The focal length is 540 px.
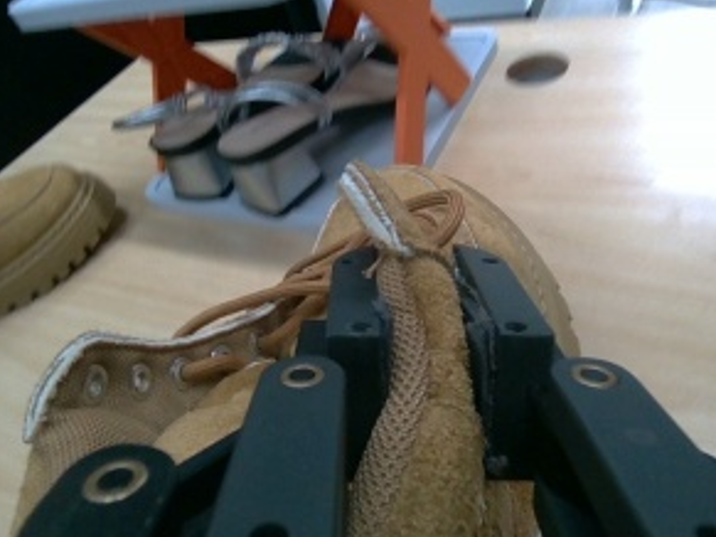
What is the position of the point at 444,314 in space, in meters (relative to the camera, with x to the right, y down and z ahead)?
(0.014, 0.007, 0.086)

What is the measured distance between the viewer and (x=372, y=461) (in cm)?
7.3

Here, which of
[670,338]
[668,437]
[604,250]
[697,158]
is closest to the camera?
[668,437]

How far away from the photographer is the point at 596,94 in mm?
385

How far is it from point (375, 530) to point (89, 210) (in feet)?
1.39

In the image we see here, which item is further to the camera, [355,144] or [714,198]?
[355,144]

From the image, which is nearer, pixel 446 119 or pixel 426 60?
pixel 426 60

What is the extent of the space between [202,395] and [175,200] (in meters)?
0.30

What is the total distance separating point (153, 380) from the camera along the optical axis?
16.3 centimetres

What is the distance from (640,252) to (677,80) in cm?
16.8

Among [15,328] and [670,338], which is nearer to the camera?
[670,338]

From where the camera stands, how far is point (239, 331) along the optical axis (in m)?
0.18

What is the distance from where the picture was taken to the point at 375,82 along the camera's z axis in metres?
0.44

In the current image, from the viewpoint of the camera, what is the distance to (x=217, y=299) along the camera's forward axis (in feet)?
1.18

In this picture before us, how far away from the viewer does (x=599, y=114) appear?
36.9 cm

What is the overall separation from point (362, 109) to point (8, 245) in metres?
0.28

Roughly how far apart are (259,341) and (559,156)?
261 mm

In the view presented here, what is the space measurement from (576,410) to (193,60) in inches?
19.39

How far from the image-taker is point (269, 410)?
2.57 inches

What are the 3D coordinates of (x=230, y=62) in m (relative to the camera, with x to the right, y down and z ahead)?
(-0.149, -0.240, 0.621)

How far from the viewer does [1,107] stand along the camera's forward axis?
1.10 meters

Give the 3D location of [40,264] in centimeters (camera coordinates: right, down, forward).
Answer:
(-24.0, -0.3, 40.8)

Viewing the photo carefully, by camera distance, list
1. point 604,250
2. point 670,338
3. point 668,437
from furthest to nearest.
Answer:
point 604,250
point 670,338
point 668,437
